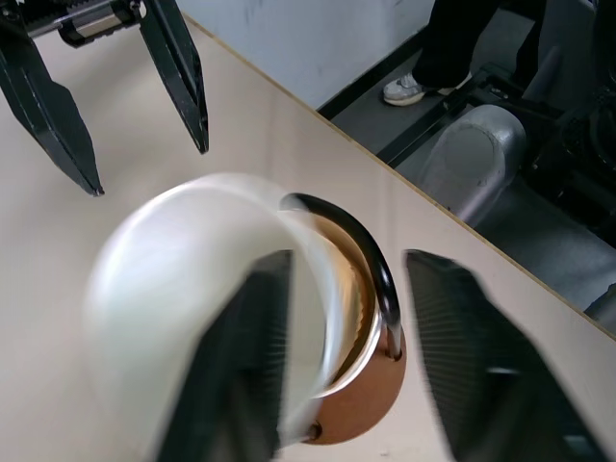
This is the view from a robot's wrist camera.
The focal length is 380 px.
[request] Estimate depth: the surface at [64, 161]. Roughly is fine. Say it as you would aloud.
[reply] one hundred forty-seven millimetres
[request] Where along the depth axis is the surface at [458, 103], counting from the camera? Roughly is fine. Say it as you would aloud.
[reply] one thousand one hundred four millimetres
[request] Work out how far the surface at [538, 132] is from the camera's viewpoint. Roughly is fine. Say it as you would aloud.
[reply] three hundred sixty-two millimetres
